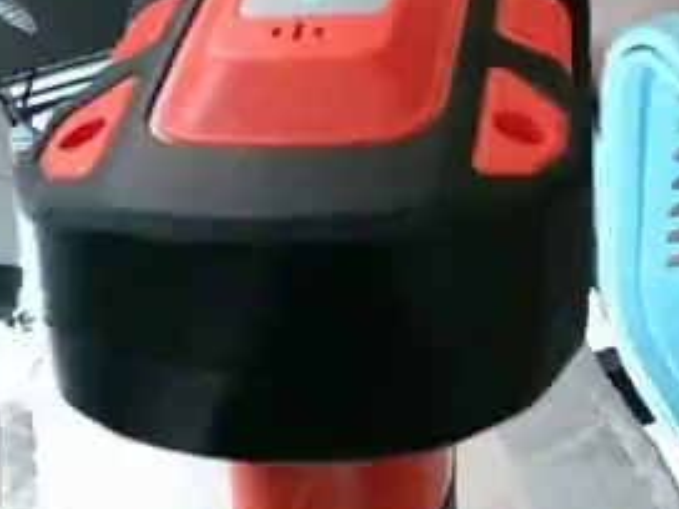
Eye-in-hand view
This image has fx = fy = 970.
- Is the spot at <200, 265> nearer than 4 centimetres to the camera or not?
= No
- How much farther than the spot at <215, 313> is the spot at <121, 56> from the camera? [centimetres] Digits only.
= 3.0
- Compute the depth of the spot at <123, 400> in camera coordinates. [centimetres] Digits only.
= 10.9
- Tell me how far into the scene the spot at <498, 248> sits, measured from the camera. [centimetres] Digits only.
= 10.0
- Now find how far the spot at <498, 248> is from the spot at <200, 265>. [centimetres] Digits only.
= 3.0
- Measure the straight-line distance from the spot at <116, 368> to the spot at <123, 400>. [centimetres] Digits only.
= 0.4
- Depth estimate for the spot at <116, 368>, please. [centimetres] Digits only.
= 10.7
